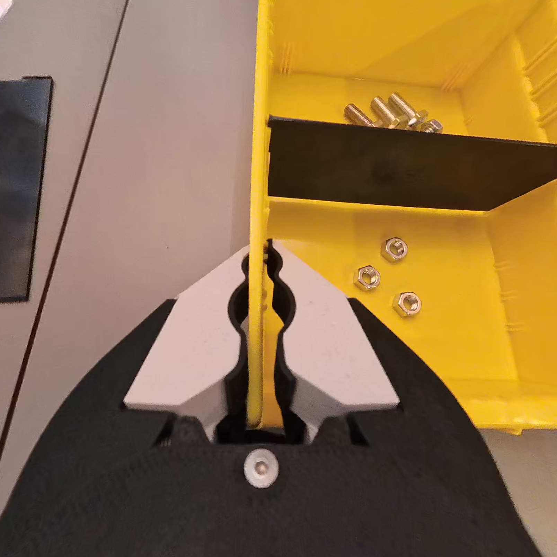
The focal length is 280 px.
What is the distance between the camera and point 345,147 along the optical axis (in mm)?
160

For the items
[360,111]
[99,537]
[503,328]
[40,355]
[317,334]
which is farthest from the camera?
[360,111]

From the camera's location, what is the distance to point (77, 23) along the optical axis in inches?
9.75

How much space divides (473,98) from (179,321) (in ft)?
1.05

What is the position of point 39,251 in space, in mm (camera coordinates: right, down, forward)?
(-176, -20, 195)

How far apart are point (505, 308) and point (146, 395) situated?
0.25 meters

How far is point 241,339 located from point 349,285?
0.14m

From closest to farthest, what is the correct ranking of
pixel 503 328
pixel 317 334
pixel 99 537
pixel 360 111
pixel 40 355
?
pixel 99 537
pixel 317 334
pixel 40 355
pixel 503 328
pixel 360 111

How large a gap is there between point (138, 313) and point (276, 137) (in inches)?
5.57

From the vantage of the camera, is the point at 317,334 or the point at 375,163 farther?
the point at 375,163

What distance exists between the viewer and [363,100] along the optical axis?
0.840ft

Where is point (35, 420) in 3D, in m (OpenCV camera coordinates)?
(-0.145, 0.084, 0.160)

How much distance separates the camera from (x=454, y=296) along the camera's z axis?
21.8cm

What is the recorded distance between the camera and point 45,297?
0.615 ft

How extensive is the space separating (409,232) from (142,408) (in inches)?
8.72

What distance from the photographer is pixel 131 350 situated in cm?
7.4

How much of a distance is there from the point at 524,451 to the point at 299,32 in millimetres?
351

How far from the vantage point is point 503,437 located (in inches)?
7.99

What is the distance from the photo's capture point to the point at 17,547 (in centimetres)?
4.2

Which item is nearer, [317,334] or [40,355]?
[317,334]

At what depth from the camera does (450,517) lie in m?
0.05

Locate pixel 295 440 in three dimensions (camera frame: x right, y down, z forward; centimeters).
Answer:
(1.0, 9.8, 17.2)

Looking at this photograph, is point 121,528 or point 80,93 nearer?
point 121,528
